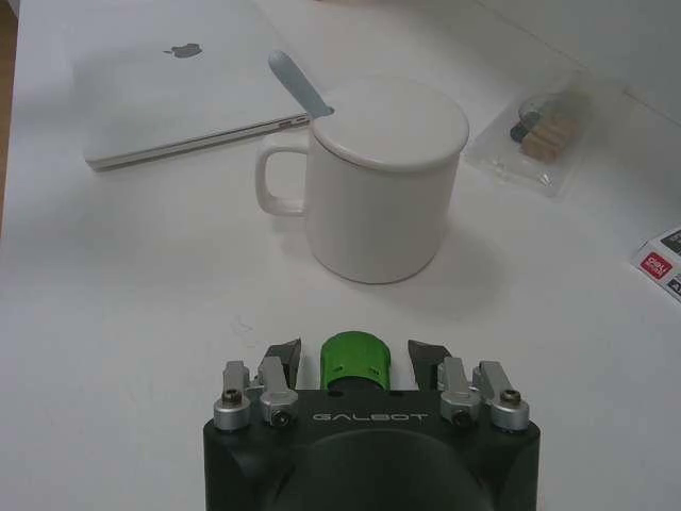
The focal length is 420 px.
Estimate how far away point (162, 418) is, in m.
0.210
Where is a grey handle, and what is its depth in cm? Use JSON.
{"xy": [299, 84], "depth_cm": 20.7}
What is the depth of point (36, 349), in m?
0.231
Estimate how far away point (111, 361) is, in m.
0.228
